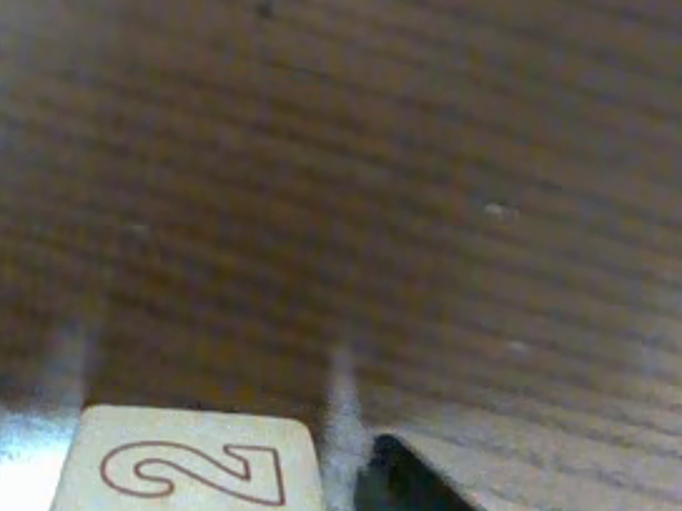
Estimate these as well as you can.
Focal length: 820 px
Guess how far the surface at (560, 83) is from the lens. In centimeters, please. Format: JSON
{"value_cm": 10.2}

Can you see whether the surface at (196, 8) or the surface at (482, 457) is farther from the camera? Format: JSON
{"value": "surface at (482, 457)"}

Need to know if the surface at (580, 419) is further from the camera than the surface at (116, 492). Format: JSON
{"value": true}

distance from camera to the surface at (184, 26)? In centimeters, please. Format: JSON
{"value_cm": 9.3}

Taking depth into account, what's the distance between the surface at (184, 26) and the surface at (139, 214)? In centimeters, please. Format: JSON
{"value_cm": 2.3}

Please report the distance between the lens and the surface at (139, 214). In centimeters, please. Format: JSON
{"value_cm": 9.8}

